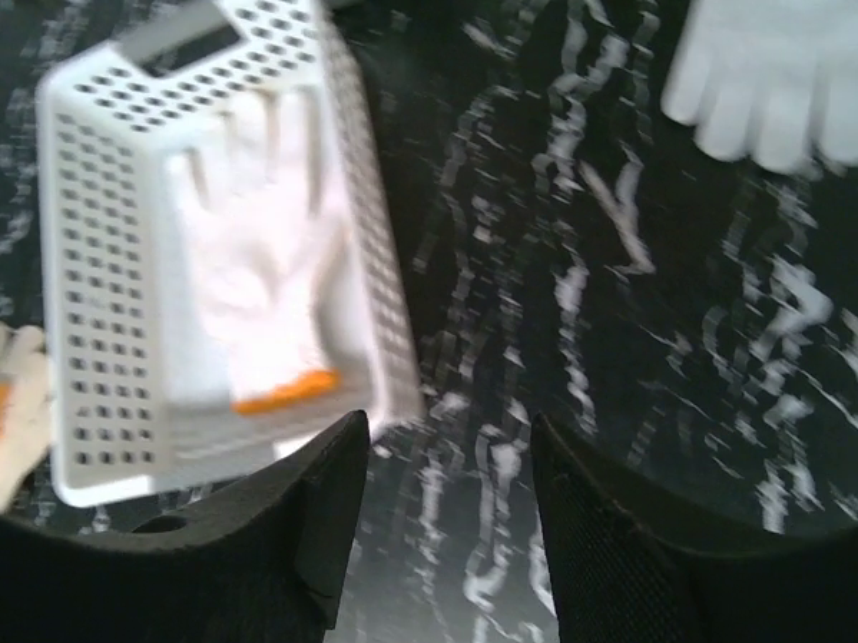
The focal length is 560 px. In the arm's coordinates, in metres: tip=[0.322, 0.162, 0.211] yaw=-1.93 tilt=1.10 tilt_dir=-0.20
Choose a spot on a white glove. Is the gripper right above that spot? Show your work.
White glove: at (771, 75)
Where the gripper would land: (551, 451)
Gap right in the image ≈ 0.138 m
Gap up in the image ≈ 0.218 m
Image right, in the arm's axes = (cos(yaw), sin(yaw)) = (cos(-1.93), sin(-1.93)) = (-0.352, -0.936)
Image up, in the arm's axes = (-sin(yaw), cos(yaw)) = (0.936, -0.352)
Move = gap right · image right + gap up · image up = 0.138 · (-0.352, -0.936) + 0.218 · (0.936, -0.352) = (0.155, -0.206) m
Goal = tip + move = (0.322, 0.162) + (0.155, -0.206) = (0.477, -0.044) m
Length of the move = √(0.155² + (-0.206)²) = 0.258 m
Lined up (within 0.02 m)? 0.258 ≥ 0.02, so no
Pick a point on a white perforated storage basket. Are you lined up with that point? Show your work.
White perforated storage basket: at (148, 423)
Where the gripper would land: (551, 451)
Gap right in the image ≈ -0.272 m
Gap up in the image ≈ 0.019 m
Image right, in the arm's axes = (cos(yaw), sin(yaw)) = (cos(-1.93), sin(-1.93)) = (-0.352, -0.936)
Image up, in the arm's axes = (-sin(yaw), cos(yaw)) = (0.936, -0.352)
Move = gap right · image right + gap up · image up = -0.272 · (-0.352, -0.936) + 0.019 · (0.936, -0.352) = (0.114, 0.248) m
Goal = tip + move = (0.322, 0.162) + (0.114, 0.248) = (0.436, 0.410) m
Length of the move = √(0.114² + 0.248²) = 0.273 m
Lined up (within 0.02 m)? 0.273 ≥ 0.02, so no
